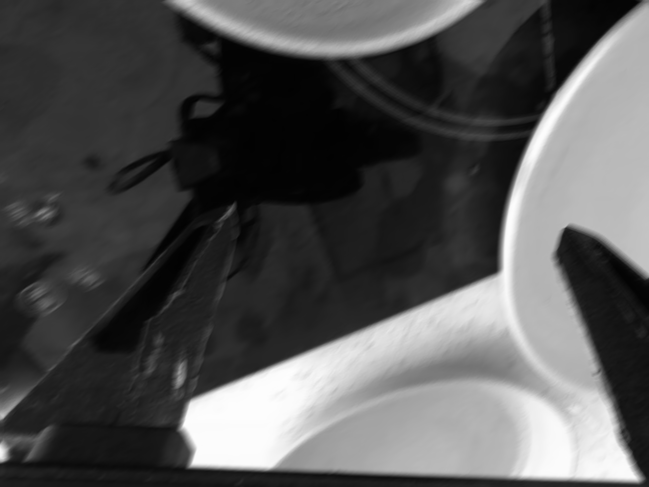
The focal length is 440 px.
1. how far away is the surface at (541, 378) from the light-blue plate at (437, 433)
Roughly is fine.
0.07 metres
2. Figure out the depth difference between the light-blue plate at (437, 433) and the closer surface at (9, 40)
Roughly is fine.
0.13 metres
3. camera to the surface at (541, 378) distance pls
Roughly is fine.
0.25 metres
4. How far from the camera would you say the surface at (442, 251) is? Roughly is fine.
0.20 metres
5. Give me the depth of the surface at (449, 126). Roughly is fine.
0.17 metres
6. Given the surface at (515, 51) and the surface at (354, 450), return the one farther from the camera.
the surface at (354, 450)
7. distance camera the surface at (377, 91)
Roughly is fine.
0.16 metres
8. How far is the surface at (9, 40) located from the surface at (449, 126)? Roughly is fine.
0.14 metres
